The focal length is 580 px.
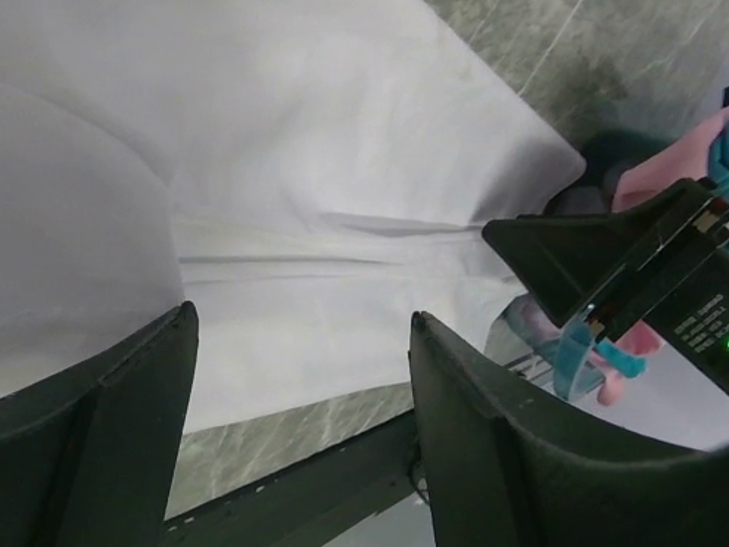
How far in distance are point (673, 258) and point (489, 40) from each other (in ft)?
0.477

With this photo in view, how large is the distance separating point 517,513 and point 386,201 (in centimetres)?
24.2

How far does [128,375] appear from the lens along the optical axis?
9.8 centimetres

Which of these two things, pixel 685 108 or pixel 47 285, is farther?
pixel 685 108

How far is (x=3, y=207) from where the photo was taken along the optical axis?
0.161 m

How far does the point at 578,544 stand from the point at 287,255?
219mm

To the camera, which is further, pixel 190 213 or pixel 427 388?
pixel 190 213

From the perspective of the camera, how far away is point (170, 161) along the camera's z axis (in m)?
0.195

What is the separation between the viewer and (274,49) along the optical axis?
203mm

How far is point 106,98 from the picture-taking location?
0.167m

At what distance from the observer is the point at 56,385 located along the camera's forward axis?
90mm

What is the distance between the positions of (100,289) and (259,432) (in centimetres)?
16.1

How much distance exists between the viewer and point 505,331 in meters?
0.550

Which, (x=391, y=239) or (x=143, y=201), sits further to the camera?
(x=391, y=239)

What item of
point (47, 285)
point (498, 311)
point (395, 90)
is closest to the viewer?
point (47, 285)

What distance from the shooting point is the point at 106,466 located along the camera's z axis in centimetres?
8.9

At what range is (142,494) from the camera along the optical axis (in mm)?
107

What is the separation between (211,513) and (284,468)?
0.058 meters

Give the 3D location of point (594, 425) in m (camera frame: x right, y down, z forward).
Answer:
(0.031, 0.021, 0.081)

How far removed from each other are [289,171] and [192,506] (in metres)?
0.199

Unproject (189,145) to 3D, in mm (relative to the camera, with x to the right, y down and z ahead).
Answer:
(-62, -45, 197)

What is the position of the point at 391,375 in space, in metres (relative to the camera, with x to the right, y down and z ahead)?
(0.018, 0.072, 0.419)

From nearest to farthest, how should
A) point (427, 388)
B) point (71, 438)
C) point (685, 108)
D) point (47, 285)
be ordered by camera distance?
point (71, 438), point (427, 388), point (47, 285), point (685, 108)
